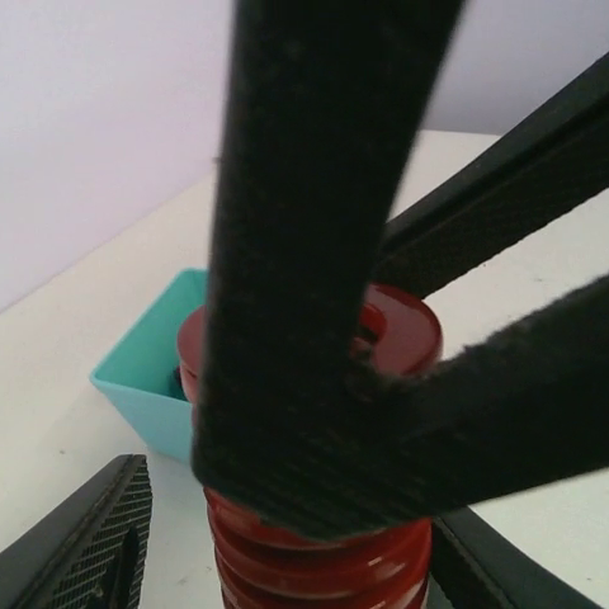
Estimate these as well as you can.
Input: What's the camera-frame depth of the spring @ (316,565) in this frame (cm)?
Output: 6.8
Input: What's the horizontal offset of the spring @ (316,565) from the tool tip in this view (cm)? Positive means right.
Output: 0.8
